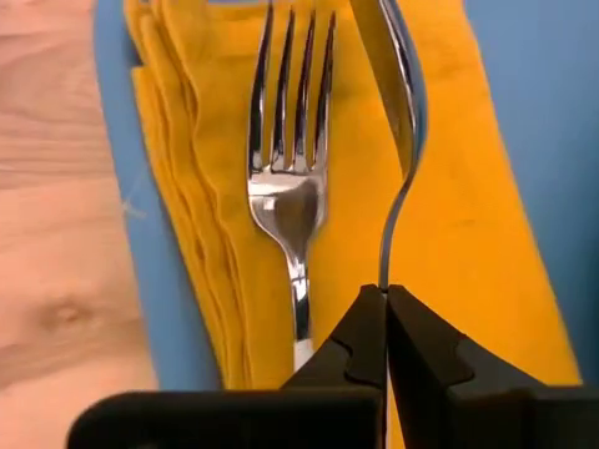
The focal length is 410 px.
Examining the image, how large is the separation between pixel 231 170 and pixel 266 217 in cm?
1.9

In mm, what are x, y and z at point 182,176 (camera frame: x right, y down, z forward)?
(-36, -15, 129)

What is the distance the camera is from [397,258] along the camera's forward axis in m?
0.130

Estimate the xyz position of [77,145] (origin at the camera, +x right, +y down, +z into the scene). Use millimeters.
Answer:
(-69, -25, 135)

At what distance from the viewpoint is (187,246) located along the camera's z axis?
12.9 centimetres

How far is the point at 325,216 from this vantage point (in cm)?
12.4

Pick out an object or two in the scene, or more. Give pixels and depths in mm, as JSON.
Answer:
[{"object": "silver fork", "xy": [288, 187], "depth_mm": 123}, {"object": "folded yellow napkin", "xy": [463, 213], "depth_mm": 135}]

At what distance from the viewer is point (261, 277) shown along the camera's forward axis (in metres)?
0.124

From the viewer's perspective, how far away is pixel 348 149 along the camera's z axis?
13.0cm

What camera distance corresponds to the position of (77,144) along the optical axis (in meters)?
0.135

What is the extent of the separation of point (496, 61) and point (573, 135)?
0.044 metres

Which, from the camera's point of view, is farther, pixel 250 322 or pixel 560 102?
pixel 560 102

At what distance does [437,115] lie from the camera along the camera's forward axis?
0.451 feet

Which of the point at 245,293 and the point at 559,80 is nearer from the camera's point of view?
the point at 245,293

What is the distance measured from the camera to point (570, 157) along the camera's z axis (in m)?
0.151

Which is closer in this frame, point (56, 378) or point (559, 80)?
point (56, 378)

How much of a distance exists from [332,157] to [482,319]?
0.075 meters

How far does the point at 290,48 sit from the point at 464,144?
6.8 centimetres
